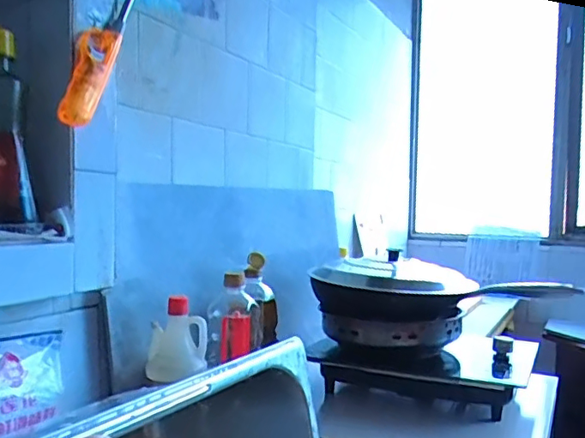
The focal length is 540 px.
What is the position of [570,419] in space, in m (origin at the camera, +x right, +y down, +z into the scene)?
(0.919, 0.664, 1.697)

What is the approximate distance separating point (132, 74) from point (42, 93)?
8.07 inches

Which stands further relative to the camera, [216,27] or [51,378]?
[216,27]

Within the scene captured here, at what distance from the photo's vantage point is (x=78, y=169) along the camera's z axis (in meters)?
0.68

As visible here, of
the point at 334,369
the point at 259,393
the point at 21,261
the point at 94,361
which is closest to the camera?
the point at 259,393

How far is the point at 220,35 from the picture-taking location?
1.06 metres

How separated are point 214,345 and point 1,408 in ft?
1.10

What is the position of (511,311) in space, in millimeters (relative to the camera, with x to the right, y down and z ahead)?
(783, 331, 1867)

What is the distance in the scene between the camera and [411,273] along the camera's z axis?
3.399ft

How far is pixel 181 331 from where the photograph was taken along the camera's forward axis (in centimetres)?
81.6

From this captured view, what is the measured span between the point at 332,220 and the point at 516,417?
643mm

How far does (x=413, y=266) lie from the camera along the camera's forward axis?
104.1 cm

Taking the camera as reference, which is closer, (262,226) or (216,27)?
(216,27)

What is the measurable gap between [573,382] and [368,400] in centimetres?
101.9

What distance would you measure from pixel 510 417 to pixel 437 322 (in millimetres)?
342

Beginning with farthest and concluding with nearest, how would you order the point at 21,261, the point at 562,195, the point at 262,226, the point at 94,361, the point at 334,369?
1. the point at 562,195
2. the point at 262,226
3. the point at 334,369
4. the point at 94,361
5. the point at 21,261

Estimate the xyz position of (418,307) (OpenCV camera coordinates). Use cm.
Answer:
(22.4, 15.7, 94.3)

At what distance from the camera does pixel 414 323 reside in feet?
3.10

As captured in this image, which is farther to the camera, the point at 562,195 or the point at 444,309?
the point at 562,195

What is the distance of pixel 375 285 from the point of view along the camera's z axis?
0.94m

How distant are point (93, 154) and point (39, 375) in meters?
0.27

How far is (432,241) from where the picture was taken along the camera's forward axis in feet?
7.64

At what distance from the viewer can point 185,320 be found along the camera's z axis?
2.681ft
